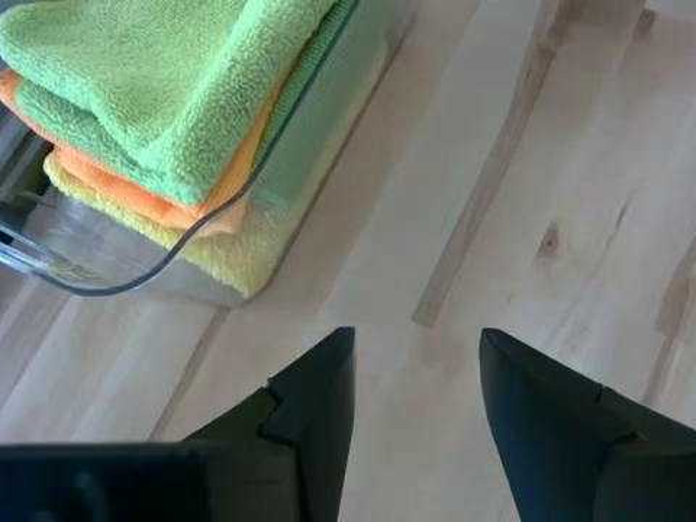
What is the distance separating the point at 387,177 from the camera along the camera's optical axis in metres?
0.26

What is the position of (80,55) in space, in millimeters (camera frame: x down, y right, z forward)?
(-85, -110, 200)

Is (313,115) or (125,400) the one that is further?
(125,400)

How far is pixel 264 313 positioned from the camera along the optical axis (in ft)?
0.82

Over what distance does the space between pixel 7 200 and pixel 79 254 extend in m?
0.05

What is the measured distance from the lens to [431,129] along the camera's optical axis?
0.857 feet

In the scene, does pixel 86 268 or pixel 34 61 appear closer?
pixel 34 61

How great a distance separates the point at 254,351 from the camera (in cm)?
24.6

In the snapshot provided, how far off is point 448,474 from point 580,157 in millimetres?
176

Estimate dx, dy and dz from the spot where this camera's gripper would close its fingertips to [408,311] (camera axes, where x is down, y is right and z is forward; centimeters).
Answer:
(0.5, 1.4, 13.0)

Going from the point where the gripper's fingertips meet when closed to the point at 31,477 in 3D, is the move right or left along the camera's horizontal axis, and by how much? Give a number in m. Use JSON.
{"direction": "left", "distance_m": 0.041}

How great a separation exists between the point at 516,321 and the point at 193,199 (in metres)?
0.16

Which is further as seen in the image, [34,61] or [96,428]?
[96,428]

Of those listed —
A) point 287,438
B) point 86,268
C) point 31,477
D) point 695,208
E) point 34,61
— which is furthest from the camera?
point 86,268

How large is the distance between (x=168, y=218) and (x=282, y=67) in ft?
0.30

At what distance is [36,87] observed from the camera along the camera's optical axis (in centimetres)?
21.9

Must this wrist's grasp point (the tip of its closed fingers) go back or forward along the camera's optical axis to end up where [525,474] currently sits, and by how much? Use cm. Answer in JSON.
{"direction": "back", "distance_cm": 2.9}

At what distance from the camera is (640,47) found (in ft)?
0.83

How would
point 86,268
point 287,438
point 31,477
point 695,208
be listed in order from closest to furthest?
point 31,477
point 287,438
point 695,208
point 86,268

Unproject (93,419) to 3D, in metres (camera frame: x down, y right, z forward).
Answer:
(0.083, -0.133, 0.251)

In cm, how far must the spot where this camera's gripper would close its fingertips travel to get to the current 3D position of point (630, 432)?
5.5

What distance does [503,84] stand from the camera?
26.1 centimetres

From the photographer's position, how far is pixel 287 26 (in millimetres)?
181

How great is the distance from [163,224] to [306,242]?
0.07 m

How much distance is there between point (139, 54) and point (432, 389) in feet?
0.66

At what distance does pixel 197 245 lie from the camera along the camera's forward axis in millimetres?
236

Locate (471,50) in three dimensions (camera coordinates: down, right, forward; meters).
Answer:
(-0.123, 0.072, 0.270)
